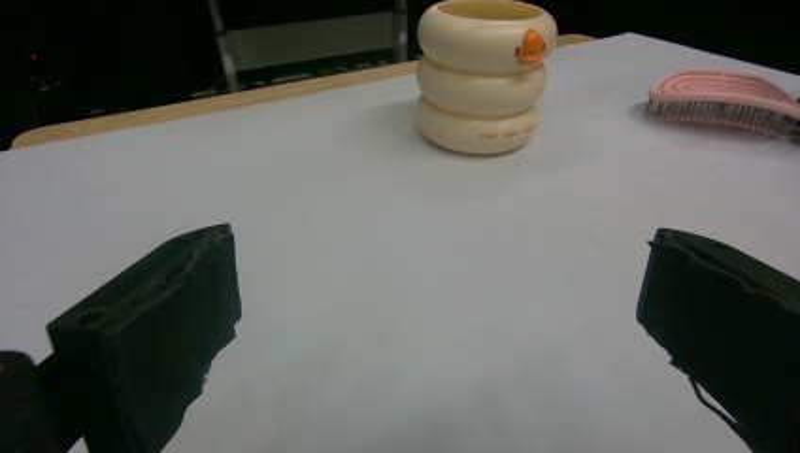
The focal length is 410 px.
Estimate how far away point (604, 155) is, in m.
0.332
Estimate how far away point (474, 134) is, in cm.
31.1
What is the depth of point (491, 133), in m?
0.309
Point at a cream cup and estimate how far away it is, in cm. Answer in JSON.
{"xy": [482, 76], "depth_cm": 28.7}
